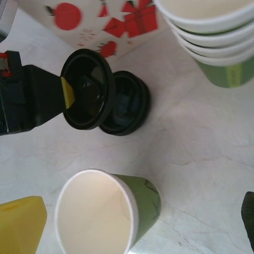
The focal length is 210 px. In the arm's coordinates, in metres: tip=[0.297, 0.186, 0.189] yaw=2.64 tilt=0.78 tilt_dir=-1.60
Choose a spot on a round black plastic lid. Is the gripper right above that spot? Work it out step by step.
Round black plastic lid: at (88, 89)
Spot straight below the gripper: (205, 185)
Error right in the image: about -0.107 m
Error up in the image: about 0.110 m
Image right, in the arm's axes = (cos(yaw), sin(yaw)) = (cos(2.64), sin(2.64)) = (-0.877, 0.481)
Image up, in the arm's axes = (-sin(yaw), cos(yaw)) = (-0.481, -0.877)
Move = error right * image right + error up * image up = -0.107 * (-0.877, 0.481) + 0.110 * (-0.481, -0.877) = (0.041, -0.148) m
Goal = tip + move = (0.297, 0.186) + (0.041, -0.148) = (0.338, 0.038) m
Length of the move = sqrt(0.041^2 + (-0.148)^2) = 0.154 m
Lined up (within 0.02 m)? 0.154 >= 0.02, so no
